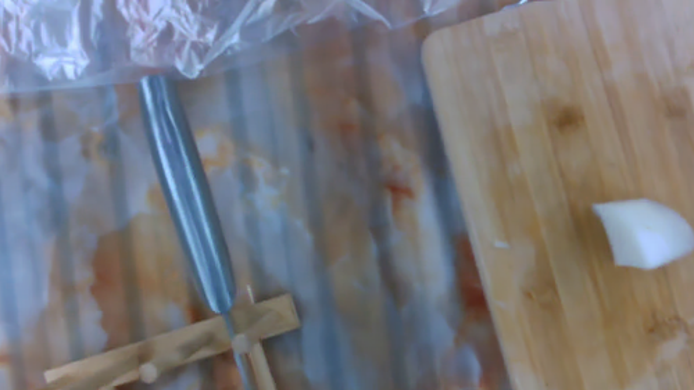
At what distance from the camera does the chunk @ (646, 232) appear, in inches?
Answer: The depth is 12.4 in.
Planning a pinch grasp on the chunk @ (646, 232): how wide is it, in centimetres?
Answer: Maybe 3.9 cm.
